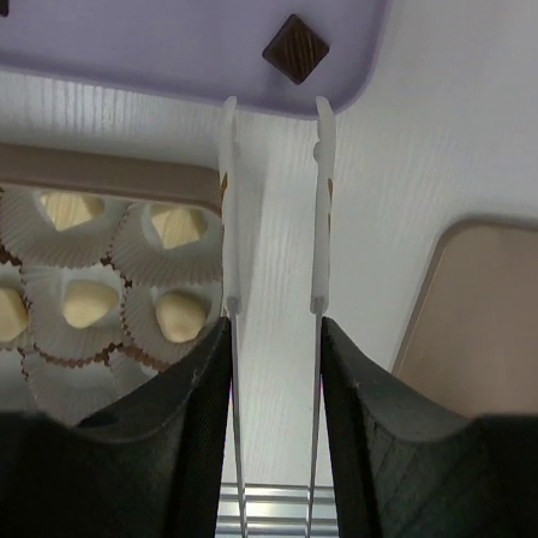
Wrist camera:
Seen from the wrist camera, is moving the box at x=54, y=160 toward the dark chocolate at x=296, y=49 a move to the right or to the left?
right
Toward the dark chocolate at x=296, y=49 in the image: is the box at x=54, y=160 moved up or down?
up
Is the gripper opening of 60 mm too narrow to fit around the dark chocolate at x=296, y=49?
Nope
